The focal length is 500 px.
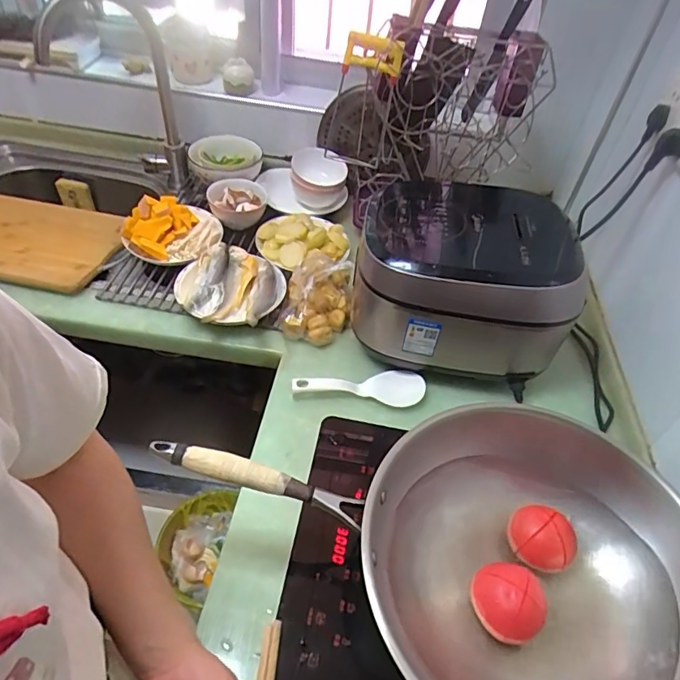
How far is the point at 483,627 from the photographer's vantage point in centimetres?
47.8

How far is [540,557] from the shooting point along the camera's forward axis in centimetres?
51.3

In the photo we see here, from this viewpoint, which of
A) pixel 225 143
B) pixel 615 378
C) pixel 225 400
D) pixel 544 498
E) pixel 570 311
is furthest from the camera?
pixel 225 400

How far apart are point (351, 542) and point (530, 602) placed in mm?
207

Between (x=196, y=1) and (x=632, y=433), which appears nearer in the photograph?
(x=632, y=433)

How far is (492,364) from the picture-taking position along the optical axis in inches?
29.07

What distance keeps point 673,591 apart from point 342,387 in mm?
454

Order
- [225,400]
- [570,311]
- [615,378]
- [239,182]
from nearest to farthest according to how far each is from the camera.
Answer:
1. [570,311]
2. [615,378]
3. [239,182]
4. [225,400]

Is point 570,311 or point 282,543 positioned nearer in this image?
point 282,543

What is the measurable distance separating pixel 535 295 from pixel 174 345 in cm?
56.5

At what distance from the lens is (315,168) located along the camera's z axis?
3.738 ft

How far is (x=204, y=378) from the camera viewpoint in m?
1.336

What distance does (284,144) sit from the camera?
119.2 cm

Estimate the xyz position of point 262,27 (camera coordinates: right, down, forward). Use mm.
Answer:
(-169, -683, 1101)

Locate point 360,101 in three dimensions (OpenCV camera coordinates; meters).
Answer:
(0.044, -0.509, 1.074)

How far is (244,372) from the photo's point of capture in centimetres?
128.0

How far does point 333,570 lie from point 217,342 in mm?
408

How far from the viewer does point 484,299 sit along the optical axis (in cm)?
66.2

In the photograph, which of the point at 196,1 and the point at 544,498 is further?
the point at 196,1

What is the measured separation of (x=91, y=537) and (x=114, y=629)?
0.254 ft

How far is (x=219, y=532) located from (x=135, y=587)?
0.826 meters

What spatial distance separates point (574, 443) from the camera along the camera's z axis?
0.574 metres

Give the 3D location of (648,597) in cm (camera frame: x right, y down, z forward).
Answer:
(30.3, 25.3, 49.5)
